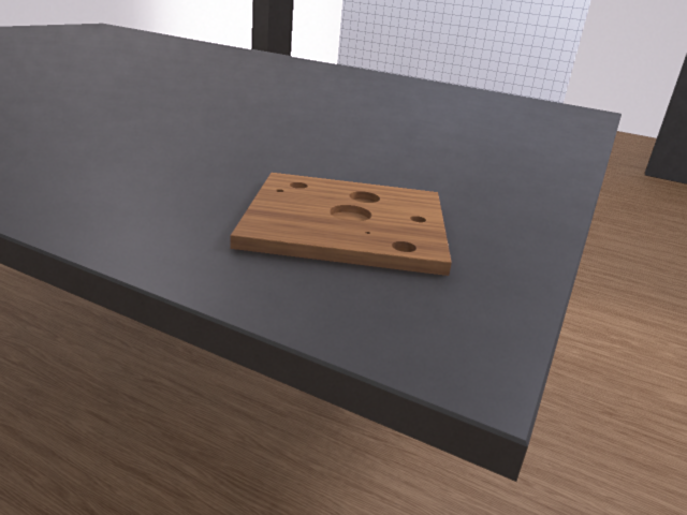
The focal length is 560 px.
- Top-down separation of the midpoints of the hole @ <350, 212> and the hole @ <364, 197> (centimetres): 4.8
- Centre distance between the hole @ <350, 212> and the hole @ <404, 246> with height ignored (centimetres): 7.8
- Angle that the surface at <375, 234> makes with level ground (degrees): 0
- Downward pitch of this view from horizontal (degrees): 27
